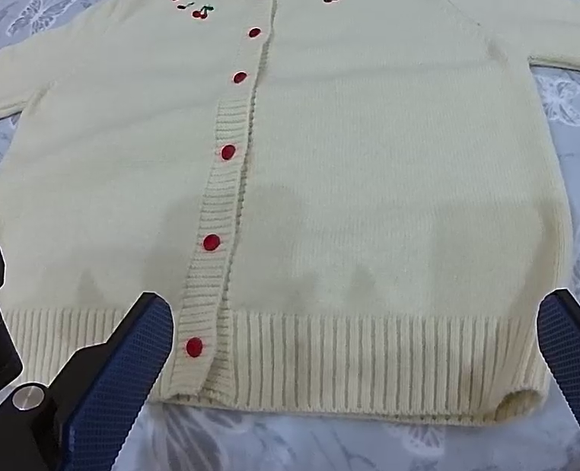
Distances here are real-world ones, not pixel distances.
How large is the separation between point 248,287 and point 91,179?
182 mm

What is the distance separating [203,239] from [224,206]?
1.17 inches

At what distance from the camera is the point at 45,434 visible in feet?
0.248

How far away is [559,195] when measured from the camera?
303 mm

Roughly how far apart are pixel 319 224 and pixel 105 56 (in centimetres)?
33.4

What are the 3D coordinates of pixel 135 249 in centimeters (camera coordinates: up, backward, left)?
(-1.3, -34.5, 11.7)

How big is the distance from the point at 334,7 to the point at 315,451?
0.431m

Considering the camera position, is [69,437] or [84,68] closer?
[69,437]

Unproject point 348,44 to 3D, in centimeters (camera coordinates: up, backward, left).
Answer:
(18.6, -43.2, -5.5)

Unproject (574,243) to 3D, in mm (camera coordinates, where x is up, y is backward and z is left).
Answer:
(-11, -290, -198)

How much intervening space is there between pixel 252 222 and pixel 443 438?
7.60 inches

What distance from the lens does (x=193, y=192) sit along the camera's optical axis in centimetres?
35.8

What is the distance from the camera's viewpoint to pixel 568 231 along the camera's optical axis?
0.944 ft

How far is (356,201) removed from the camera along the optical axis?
1.108 ft

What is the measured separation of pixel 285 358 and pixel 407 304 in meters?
0.084

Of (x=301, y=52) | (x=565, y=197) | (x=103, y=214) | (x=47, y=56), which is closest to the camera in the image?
(x=565, y=197)

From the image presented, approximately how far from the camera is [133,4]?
53.0cm

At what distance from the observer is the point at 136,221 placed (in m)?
0.357

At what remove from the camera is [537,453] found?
23.2cm

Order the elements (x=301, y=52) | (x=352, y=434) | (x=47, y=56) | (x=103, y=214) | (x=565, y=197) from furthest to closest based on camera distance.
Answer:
(x=47, y=56)
(x=301, y=52)
(x=103, y=214)
(x=565, y=197)
(x=352, y=434)

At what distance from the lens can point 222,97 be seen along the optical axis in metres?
0.400

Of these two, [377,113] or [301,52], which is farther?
[301,52]

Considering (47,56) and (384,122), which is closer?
(384,122)
